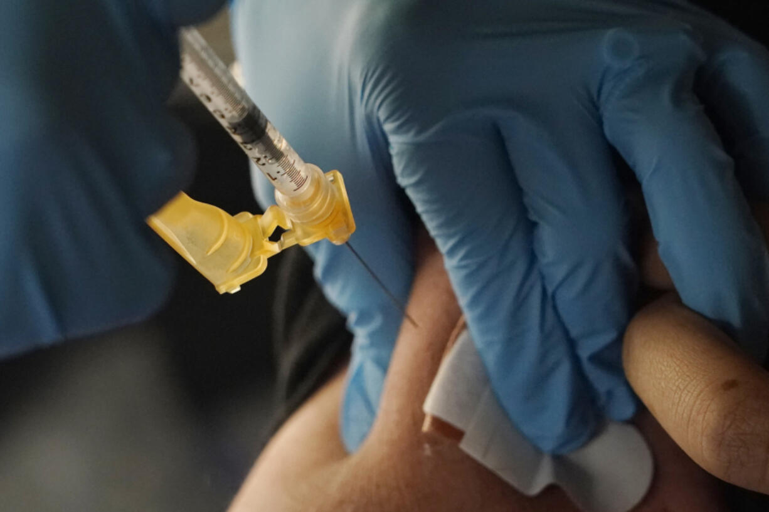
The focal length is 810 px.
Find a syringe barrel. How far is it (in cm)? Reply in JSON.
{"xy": [241, 116], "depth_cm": 18.4}
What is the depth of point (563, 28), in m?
0.223
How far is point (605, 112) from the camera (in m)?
0.221
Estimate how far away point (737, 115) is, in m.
0.227
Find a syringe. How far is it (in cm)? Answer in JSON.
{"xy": [276, 162], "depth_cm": 19.0}
